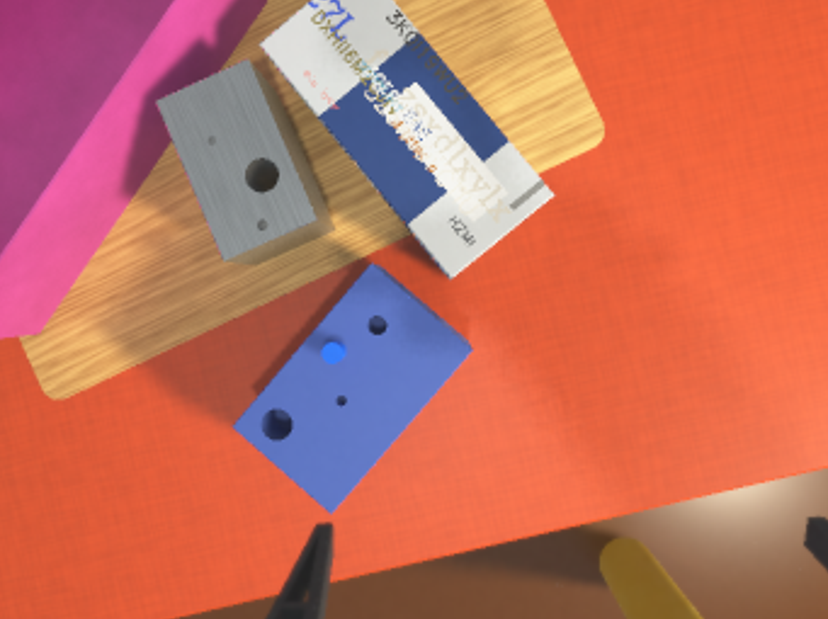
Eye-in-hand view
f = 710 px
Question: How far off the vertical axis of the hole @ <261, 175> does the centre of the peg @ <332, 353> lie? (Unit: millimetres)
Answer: 97

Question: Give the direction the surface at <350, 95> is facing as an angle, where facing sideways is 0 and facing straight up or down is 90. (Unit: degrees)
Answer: 90

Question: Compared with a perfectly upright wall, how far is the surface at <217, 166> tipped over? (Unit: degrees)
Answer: 90

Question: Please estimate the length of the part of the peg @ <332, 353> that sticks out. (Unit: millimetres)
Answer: 14

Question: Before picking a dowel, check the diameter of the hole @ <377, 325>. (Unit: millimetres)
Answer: 10

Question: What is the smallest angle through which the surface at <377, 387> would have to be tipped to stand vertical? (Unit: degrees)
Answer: 90

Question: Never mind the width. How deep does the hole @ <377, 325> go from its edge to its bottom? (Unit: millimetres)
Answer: 16

